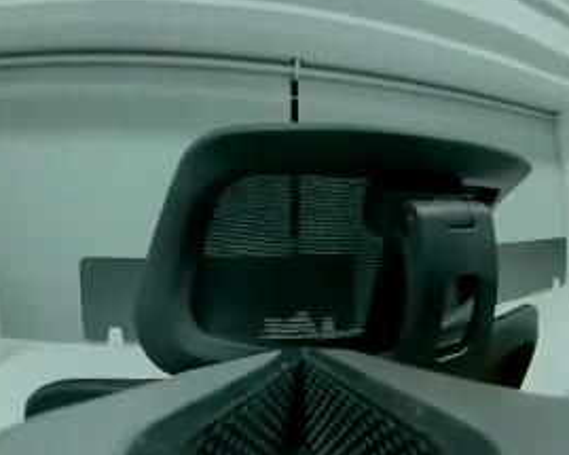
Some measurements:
<question>What's the camera's distance to the point at (481, 43), in cm?</question>
<answer>121.3 cm</answer>
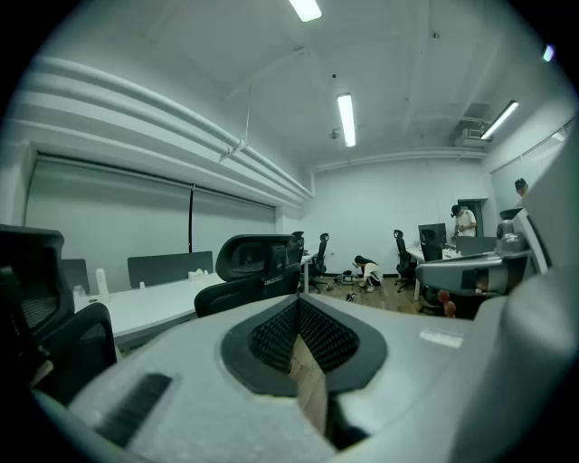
<question>What's the camera's distance to the point at (345, 175), in cm?</question>
<answer>300.3 cm</answer>
